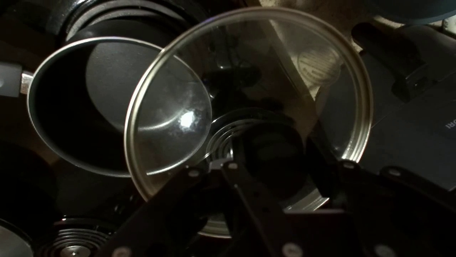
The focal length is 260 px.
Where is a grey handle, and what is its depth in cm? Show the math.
Position in the image: (16, 77)
Endpoints: (16, 63), (16, 96)
Apparent size = 96 − 63 = 33 px
Real size ≈ 3.3 cm
Depth = focal length × real size ÷ apparent size = 260 × 3.3 ÷ 33 = 26.0 cm
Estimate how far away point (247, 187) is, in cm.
10.1
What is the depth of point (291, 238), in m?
0.07
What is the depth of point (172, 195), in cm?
10.3
